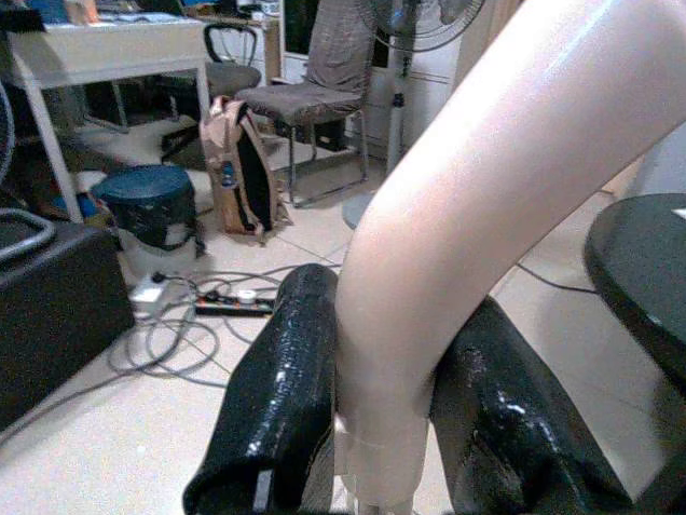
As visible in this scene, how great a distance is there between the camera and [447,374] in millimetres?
69

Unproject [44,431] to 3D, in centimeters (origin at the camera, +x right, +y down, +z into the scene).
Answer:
(-59.8, 34.9, 86.6)

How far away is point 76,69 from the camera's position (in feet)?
3.447

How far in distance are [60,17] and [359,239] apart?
134.0 cm

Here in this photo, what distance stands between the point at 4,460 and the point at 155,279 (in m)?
0.506

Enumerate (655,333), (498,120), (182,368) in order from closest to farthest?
(498,120), (655,333), (182,368)

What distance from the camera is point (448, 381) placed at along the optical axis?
0.228 feet

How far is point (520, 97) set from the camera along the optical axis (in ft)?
0.184

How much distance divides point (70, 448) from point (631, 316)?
41.66 inches

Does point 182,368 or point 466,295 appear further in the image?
point 182,368

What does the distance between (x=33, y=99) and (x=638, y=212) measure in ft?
4.764

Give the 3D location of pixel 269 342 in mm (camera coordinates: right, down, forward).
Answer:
(-11, 12, 62)

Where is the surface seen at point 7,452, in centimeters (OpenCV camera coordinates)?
(-64.4, 37.4, 83.1)

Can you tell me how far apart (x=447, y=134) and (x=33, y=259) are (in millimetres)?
1014

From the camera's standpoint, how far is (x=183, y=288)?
1213 mm

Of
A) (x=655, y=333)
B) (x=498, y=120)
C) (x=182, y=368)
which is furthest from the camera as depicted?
(x=182, y=368)

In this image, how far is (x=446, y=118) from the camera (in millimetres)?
62

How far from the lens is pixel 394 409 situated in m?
0.077

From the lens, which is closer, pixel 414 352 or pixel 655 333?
pixel 414 352

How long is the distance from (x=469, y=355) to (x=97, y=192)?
123.0cm

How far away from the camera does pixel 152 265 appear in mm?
1198

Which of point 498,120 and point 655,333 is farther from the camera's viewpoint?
point 655,333

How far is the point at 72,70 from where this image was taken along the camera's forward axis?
3.431ft
